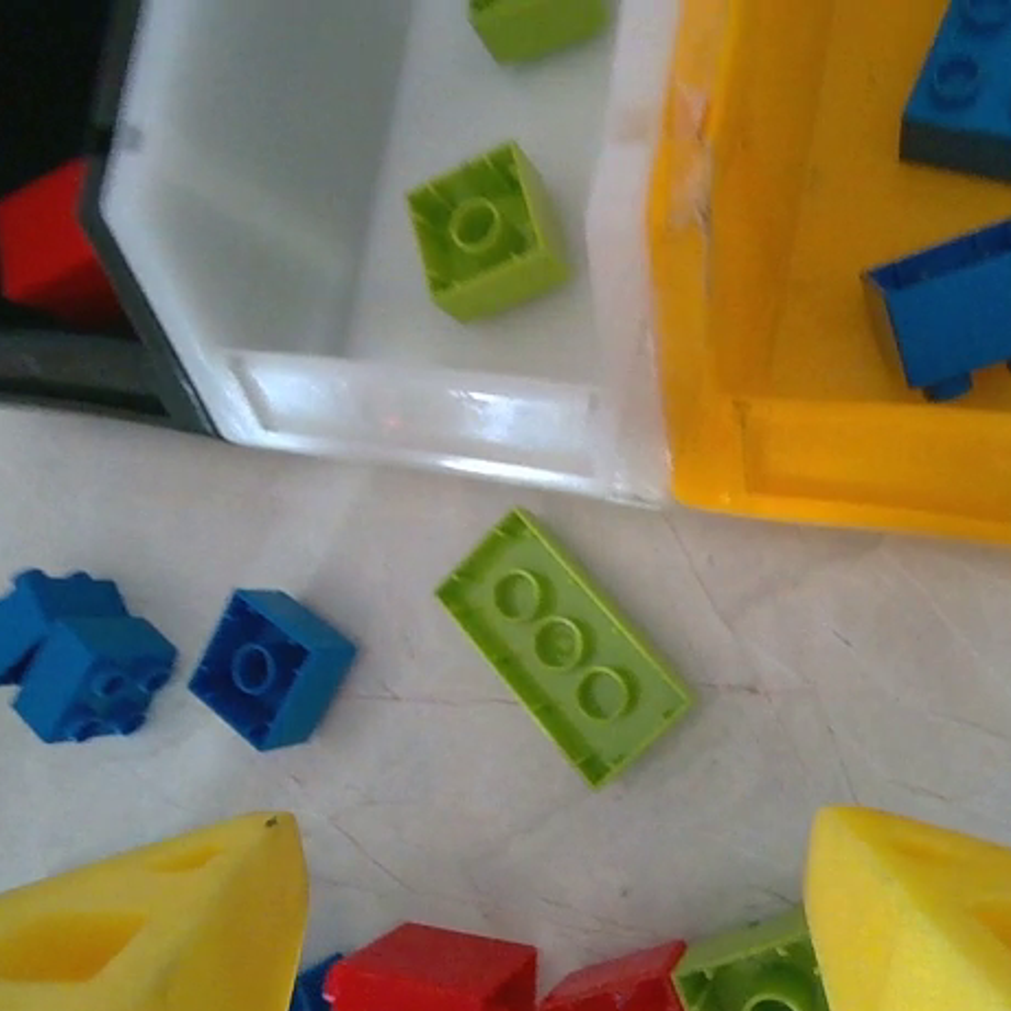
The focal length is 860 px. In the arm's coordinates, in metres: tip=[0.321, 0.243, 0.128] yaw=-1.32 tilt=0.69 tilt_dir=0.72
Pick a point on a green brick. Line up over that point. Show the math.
Green brick: pixel (595, 685)
Where the gripper would land: (728, 747)
Gap right in the image: about -0.028 m
Gap up in the image: about 0.014 m
Image right, in the arm's axes = (cos(yaw), sin(yaw)) = (cos(-1.32), sin(-1.32)) = (0.248, -0.969)
Image up, in the arm's axes = (-sin(yaw), cos(yaw)) = (0.969, 0.248)
Move = gap right * image right + gap up * image up = -0.028 * (0.248, -0.969) + 0.014 * (0.969, 0.248) = (0.007, 0.031) m
Target = tip + move = (0.321, 0.243) + (0.007, 0.031) = (0.328, 0.274) m
Distance to move = sqrt(0.007^2 + 0.031^2) = 0.032 m
Lined up before moving (within 0.02 m)? 0.032 >= 0.02, so no
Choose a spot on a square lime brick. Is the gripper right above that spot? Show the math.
Square lime brick: pixel (483, 220)
Where the gripper would land: (728, 747)
Gap right in the image: about -0.051 m
Gap up in the image: about 0.130 m
Image right, in the arm's axes = (cos(yaw), sin(yaw)) = (cos(-1.32), sin(-1.32)) = (0.248, -0.969)
Image up, in the arm's axes = (-sin(yaw), cos(yaw)) = (0.969, 0.248)
Move = gap right * image right + gap up * image up = -0.051 * (0.248, -0.969) + 0.130 * (0.969, 0.248) = (0.113, 0.082) m
Target = tip + move = (0.321, 0.243) + (0.113, 0.082) = (0.434, 0.325) m
Distance to move = sqrt(0.113^2 + 0.082^2) = 0.140 m
Lined up (within 0.02 m)? 0.140 >= 0.02, so no
